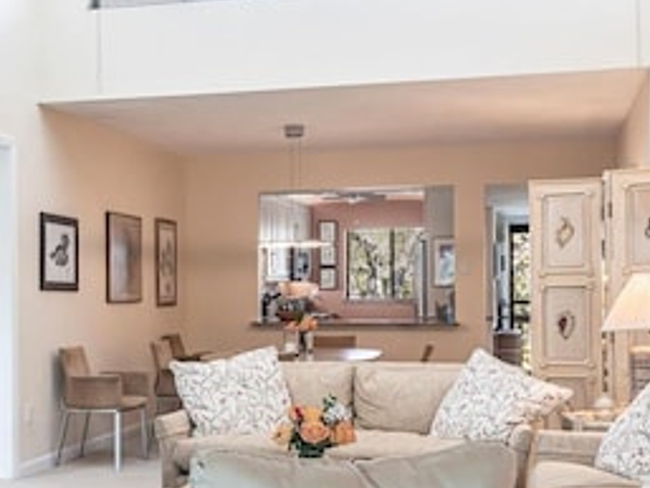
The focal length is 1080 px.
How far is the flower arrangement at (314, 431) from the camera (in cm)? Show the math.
Edge pixels: (273, 433), (355, 433)
Real span ≈ 30.7 cm
Span in the image = 355 - 273 = 82 px
Depth = focal length * real span / span in the image = 1080 * 30.7 / 82 = 404.3 cm
